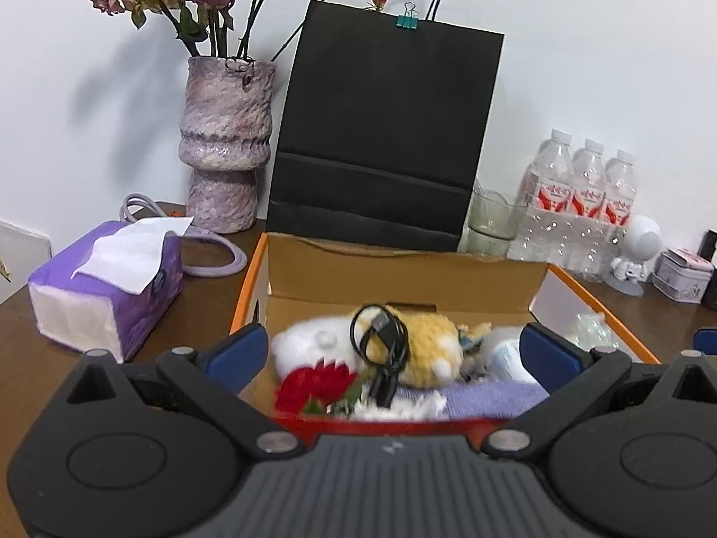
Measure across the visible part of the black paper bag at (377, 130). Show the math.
True size ≈ 24.8 cm
Endpoints: (283, 113), (480, 150)
Size in the image = √((480 - 283)² + (150 - 113)²) = 200 px
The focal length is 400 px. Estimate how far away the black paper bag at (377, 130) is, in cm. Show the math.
Distance = focal length × true size / size in the image = 400 × 24.8 / 200 = 49.6 cm
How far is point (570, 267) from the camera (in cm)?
61.5
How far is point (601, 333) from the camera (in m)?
0.311
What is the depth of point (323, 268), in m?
0.400
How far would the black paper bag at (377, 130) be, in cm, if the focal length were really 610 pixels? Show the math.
Distance = focal length × true size / size in the image = 610 × 24.8 / 200 = 75.6 cm
